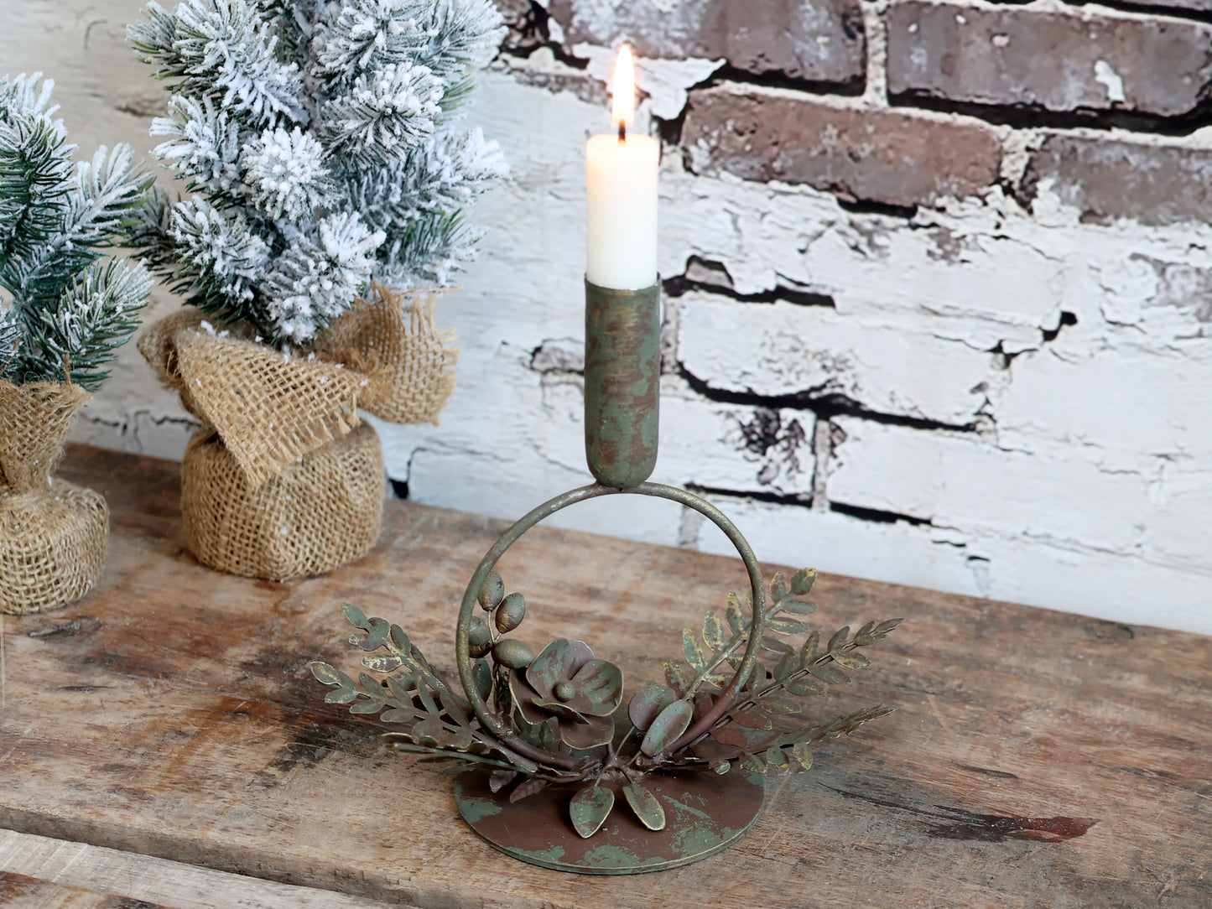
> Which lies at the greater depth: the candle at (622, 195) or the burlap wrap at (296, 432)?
The burlap wrap
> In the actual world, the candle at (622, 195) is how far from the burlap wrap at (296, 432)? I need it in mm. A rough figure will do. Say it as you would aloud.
One hundred ninety-four millimetres
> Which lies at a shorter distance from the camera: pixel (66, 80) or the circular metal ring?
The circular metal ring
